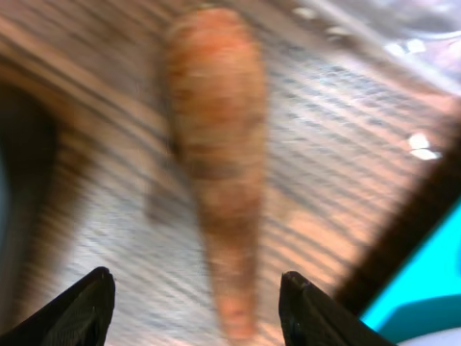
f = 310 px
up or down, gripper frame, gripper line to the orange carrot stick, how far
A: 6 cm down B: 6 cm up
B
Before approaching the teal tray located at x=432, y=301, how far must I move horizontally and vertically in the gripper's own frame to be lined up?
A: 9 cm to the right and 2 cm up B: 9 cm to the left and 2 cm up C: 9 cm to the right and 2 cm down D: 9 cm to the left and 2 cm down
C
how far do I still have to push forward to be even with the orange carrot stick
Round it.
3 cm
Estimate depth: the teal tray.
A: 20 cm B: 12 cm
B
